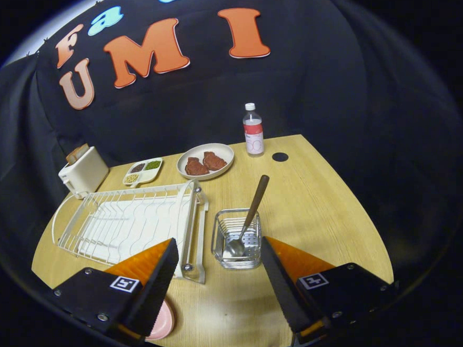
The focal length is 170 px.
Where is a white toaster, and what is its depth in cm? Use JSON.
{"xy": [82, 175], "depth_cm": 51.4}
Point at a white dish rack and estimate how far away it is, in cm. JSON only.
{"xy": [124, 220], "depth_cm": 41.1}
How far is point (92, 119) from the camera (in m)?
0.678
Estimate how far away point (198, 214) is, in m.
0.391
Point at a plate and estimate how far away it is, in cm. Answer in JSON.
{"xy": [222, 149], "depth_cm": 60.8}
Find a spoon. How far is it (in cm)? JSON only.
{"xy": [234, 250], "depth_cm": 25.8}
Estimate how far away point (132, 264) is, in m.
0.091
